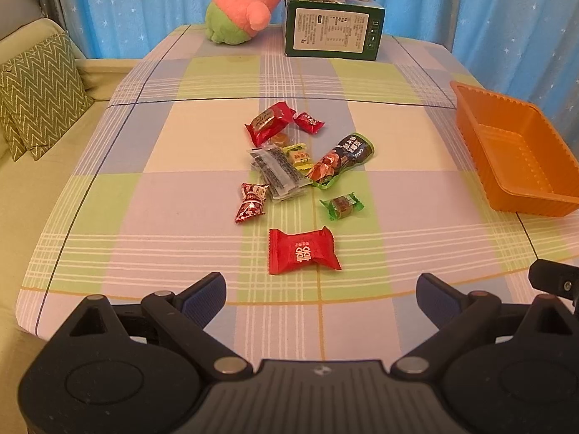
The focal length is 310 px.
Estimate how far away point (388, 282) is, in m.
0.301
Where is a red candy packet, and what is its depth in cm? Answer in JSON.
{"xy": [303, 254], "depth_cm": 28.8}
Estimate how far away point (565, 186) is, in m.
0.400
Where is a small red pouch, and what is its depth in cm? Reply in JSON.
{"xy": [252, 203], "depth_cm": 32.7}
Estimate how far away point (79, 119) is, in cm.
93.1
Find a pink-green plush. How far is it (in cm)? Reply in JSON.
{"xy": [243, 8], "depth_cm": 56.7}
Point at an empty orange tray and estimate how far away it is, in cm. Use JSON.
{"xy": [524, 157], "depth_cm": 48.0}
